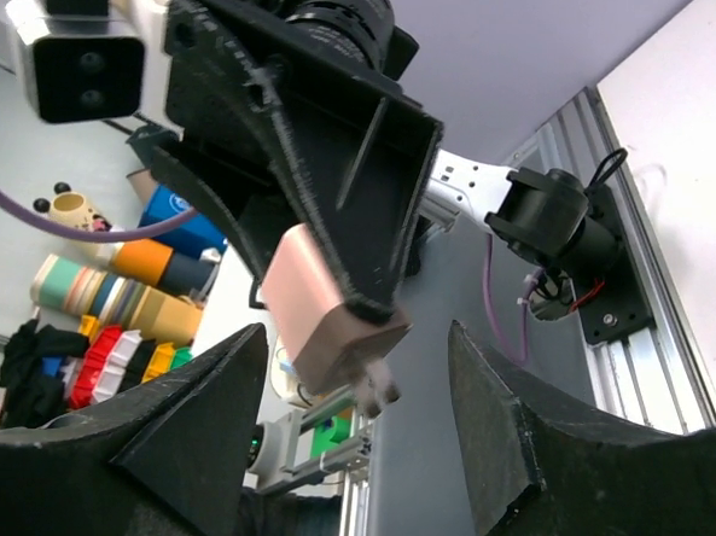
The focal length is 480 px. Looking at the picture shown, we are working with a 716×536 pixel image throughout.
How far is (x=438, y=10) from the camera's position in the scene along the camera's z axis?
0.610 metres

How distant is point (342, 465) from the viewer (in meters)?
0.809

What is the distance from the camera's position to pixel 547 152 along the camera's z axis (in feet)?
2.246

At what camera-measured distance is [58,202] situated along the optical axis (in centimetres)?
232.0

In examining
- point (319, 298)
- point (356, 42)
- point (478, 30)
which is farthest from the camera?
point (478, 30)

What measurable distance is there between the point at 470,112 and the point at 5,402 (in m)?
2.084

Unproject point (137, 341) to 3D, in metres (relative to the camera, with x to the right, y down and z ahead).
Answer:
(-0.956, 0.317, 2.069)

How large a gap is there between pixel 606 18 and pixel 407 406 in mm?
605

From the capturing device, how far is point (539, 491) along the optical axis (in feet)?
0.204

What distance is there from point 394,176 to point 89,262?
8.494 feet

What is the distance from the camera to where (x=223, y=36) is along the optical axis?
149 mm

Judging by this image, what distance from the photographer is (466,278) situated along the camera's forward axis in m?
0.742

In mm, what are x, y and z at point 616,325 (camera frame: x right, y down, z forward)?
(256, 57, 459)

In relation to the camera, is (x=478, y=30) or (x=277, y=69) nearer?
(x=277, y=69)

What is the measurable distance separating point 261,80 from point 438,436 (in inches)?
23.07

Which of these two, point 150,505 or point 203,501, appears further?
point 203,501

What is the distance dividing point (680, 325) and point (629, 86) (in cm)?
34.8

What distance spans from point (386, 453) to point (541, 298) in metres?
0.351

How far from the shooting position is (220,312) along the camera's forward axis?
2.216 metres

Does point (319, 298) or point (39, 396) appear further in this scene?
point (39, 396)

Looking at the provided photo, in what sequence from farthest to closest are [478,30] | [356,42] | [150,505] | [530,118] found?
[530,118] > [478,30] > [356,42] > [150,505]

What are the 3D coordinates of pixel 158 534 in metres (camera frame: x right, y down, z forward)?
(-0.032, 0.043, 0.077)

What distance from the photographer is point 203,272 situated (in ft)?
8.444
